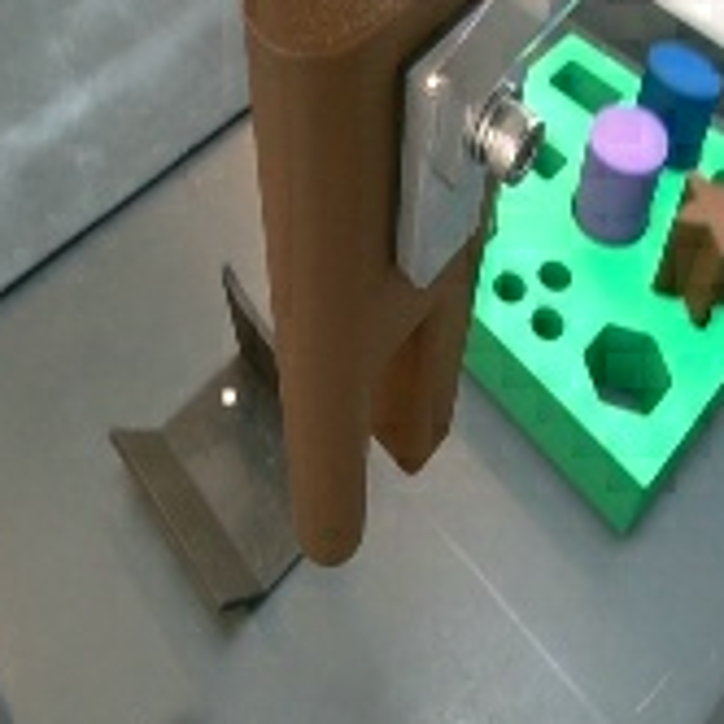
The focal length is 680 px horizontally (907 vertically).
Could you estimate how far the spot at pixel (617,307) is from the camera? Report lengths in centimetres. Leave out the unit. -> 44.0
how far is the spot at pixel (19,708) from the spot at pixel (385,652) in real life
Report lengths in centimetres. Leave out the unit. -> 21.4
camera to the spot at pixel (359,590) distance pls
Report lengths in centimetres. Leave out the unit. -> 41.8
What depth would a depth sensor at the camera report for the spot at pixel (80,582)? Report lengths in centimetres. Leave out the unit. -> 42.7
